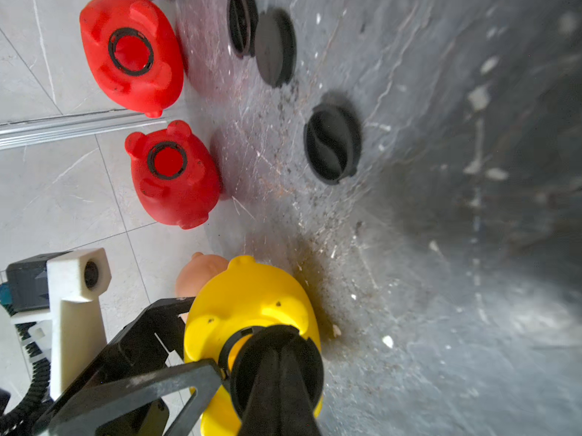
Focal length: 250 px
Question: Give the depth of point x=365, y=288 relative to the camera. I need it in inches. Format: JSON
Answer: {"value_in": 5.5}

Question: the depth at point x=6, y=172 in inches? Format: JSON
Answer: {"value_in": 21.4}

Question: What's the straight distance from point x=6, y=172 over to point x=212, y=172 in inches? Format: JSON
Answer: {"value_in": 23.4}

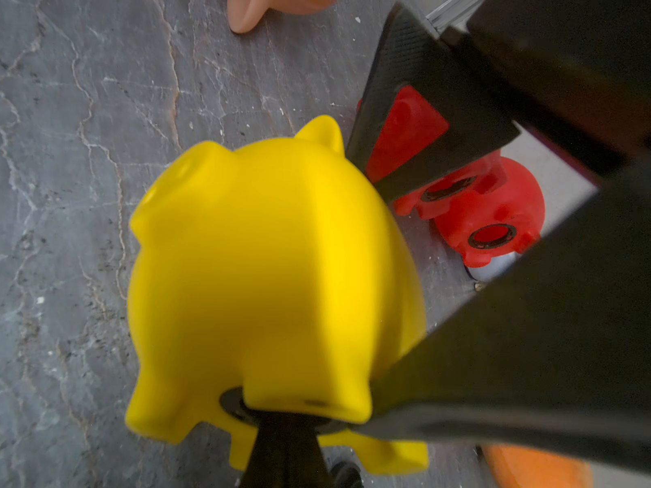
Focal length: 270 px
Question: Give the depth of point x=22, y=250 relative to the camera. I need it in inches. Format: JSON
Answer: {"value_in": 3.4}

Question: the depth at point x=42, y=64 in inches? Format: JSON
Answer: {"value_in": 3.9}

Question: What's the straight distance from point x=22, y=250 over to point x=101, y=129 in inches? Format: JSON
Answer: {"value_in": 2.3}

